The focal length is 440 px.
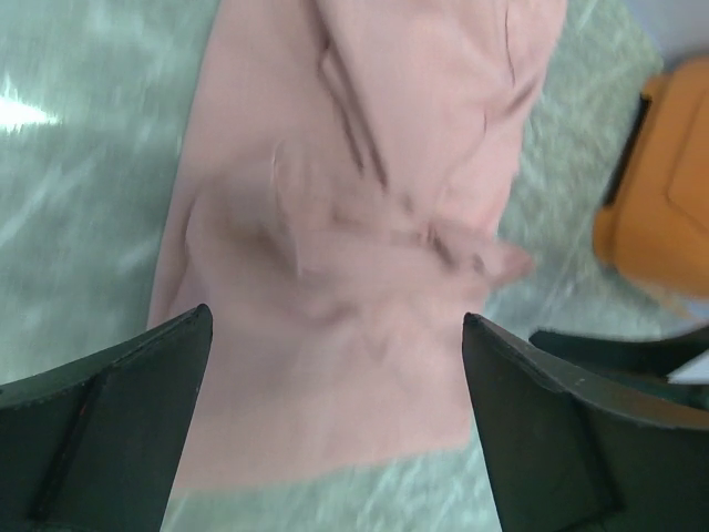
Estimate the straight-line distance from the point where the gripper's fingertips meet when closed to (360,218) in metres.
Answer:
0.117

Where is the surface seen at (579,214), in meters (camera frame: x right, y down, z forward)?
(0.232, -0.055, 0.440)

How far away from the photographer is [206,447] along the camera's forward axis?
0.238 meters

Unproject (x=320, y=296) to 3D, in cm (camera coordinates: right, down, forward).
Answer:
(-1.9, 1.6, 25.5)

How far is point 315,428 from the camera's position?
267 mm

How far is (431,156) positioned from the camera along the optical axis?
0.275 m

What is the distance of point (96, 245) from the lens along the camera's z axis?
0.201 meters

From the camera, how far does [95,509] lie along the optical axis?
0.085 m

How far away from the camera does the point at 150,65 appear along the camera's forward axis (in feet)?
0.646

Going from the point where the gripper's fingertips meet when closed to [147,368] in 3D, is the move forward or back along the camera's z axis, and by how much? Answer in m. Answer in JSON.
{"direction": "back", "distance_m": 0.045}

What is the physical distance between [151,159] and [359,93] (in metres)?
0.111

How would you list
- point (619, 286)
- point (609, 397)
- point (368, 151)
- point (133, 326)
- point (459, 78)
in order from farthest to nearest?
point (619, 286)
point (459, 78)
point (368, 151)
point (133, 326)
point (609, 397)

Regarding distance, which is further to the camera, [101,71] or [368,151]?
[368,151]

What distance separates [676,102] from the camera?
41.9cm

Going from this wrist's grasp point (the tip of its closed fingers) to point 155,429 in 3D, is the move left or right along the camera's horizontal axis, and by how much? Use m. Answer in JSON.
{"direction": "left", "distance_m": 0.044}

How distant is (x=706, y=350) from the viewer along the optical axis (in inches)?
10.91

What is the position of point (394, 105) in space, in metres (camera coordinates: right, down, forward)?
(0.024, -0.092, 0.245)

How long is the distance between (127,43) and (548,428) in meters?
0.218

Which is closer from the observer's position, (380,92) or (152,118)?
(152,118)

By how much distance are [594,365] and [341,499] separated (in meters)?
0.210

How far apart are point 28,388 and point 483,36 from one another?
30.4cm

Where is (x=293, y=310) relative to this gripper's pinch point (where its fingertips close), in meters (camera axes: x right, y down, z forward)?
(-0.027, 0.006, 0.093)

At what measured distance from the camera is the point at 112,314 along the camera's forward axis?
21.1cm

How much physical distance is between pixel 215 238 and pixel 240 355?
6.3 centimetres

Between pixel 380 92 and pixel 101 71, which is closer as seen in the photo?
pixel 101 71

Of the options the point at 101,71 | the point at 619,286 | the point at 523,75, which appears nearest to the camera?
the point at 101,71

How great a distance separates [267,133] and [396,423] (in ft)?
0.675
